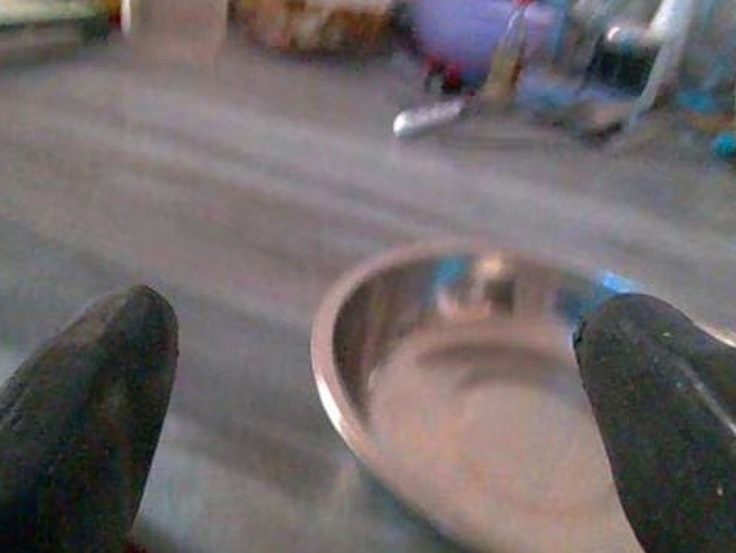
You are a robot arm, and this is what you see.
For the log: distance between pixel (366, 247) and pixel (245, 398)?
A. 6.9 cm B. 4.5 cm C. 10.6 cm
C
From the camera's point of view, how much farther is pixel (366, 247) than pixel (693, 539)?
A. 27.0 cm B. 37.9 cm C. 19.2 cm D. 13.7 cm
C
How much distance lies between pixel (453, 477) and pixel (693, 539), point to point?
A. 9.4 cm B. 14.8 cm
A
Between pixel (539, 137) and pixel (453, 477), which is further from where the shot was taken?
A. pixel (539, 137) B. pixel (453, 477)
A
